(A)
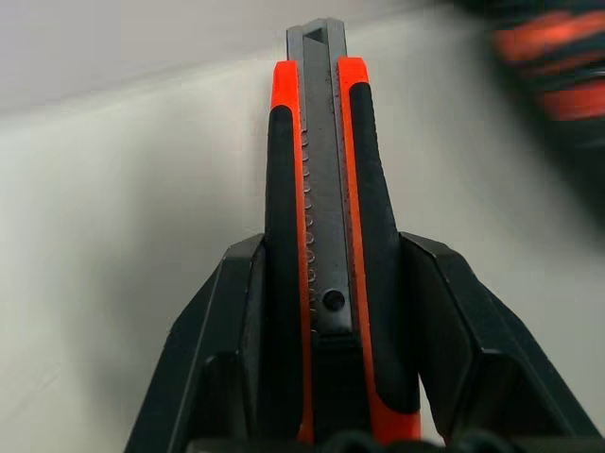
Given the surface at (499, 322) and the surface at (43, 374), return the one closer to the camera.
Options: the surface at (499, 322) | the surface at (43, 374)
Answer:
the surface at (499, 322)
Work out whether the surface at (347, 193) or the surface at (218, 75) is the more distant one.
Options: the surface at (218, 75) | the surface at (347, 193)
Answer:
the surface at (218, 75)
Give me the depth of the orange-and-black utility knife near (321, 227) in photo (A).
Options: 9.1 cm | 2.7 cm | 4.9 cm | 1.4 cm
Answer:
9.1 cm
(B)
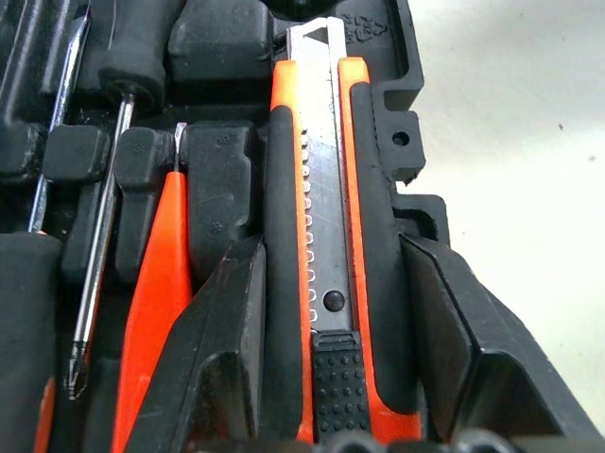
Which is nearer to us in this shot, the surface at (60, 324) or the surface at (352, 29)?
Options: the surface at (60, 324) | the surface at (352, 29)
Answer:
the surface at (60, 324)
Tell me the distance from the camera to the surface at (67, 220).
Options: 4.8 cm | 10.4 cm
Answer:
10.4 cm
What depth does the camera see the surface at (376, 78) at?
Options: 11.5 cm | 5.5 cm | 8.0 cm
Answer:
11.5 cm
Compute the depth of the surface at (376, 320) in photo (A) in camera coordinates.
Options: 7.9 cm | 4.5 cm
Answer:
7.9 cm
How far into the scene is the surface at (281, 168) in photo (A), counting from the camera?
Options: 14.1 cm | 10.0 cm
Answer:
10.0 cm
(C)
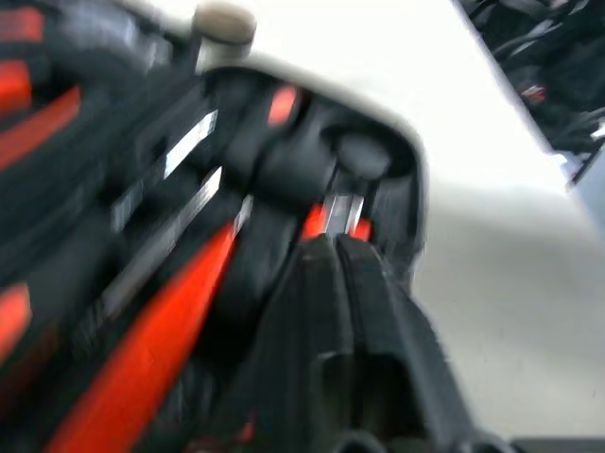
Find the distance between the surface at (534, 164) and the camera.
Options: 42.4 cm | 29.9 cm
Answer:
29.9 cm
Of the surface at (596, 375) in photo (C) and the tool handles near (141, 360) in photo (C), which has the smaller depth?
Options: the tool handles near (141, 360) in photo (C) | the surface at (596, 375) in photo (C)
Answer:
the tool handles near (141, 360) in photo (C)
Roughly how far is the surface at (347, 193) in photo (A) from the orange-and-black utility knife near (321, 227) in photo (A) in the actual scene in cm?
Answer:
1.1 cm
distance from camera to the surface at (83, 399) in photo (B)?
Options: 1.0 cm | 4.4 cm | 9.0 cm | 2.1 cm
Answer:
9.0 cm
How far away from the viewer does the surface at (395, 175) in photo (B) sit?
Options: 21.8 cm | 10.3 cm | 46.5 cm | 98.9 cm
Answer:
10.3 cm
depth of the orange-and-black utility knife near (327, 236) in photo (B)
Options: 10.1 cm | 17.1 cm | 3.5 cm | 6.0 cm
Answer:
10.1 cm
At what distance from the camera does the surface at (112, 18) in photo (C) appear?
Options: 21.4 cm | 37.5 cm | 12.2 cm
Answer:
21.4 cm
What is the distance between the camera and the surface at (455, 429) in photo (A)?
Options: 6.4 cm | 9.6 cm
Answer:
6.4 cm
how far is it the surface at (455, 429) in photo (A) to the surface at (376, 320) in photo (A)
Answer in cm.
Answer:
2.4 cm
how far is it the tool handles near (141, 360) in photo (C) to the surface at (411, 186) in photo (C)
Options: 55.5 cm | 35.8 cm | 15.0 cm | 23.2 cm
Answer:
15.0 cm
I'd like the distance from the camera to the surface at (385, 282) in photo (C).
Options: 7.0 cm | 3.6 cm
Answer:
7.0 cm
